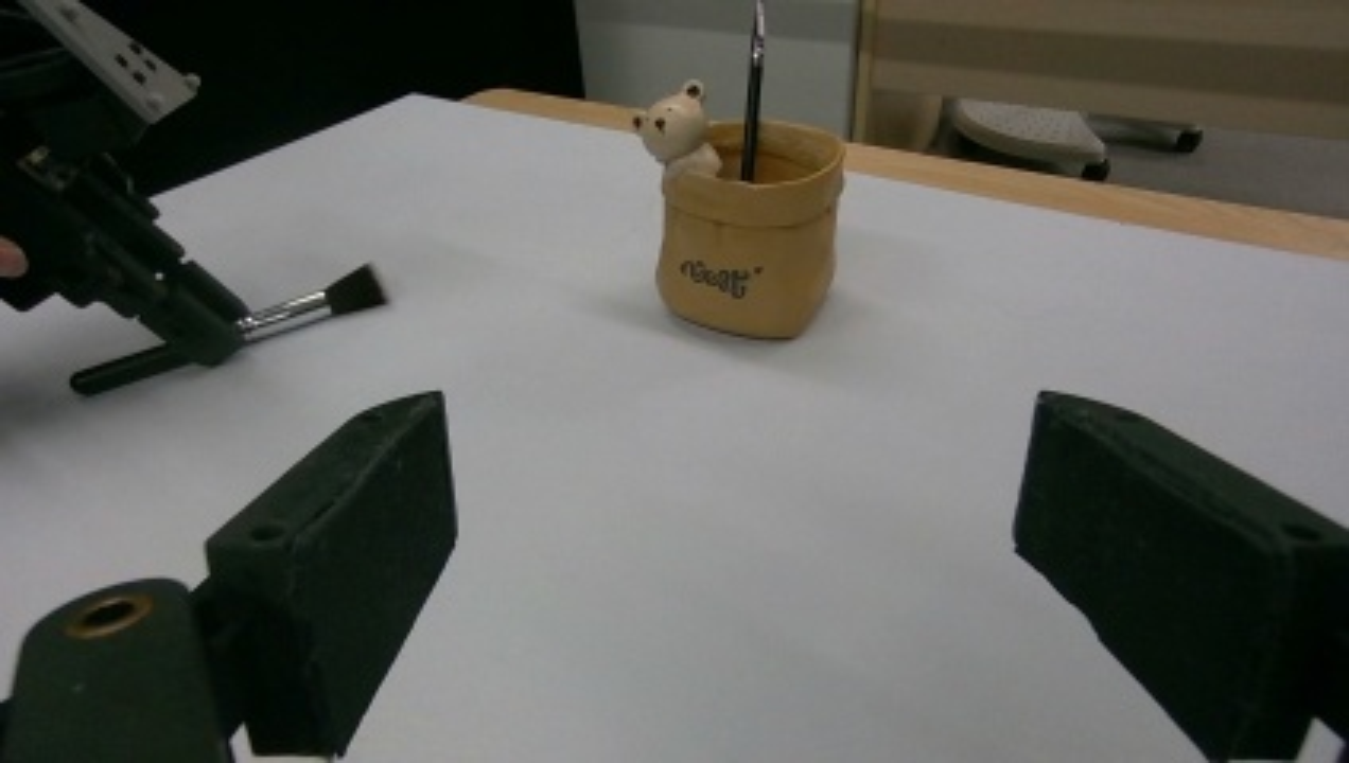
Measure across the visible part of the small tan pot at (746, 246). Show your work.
Actual size ≈ 7.2 cm
Opposite edges: (666, 220), (834, 234)
Apparent size = √((834 − 666)² + (234 − 220)²) = 169 px
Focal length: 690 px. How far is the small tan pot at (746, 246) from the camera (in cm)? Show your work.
Distance from the camera = focal length × actual size / apparent size = 690 × 7.2 / 169 = 29.4 cm
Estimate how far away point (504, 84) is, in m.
1.64
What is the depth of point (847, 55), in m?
1.41
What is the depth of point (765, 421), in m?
0.28
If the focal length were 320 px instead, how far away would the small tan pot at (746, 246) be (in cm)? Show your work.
Distance from the camera = focal length × actual size / apparent size = 320 × 7.2 / 169 = 13.6 cm
